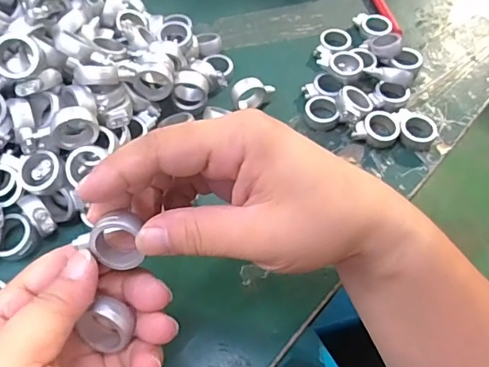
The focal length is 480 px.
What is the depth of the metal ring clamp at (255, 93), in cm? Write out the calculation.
Opposite edges: (231, 92), (274, 92)
Physical span ~ 3.2 cm
Span in pixels = 274 - 231 = 43 px
Depth = focal length * physical span / span in pixels = 480 * 3.2 / 43 = 35.7 cm
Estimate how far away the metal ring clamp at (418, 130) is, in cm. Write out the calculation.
Opposite edges: (417, 112), (418, 151)
Physical span ~ 2.7 cm
Span in pixels = sqrt((418 - 417)**2 + (151 - 112)**2) = 39 px
Depth = focal length * physical span / span in pixels = 480 * 2.7 / 39 = 33.2 cm
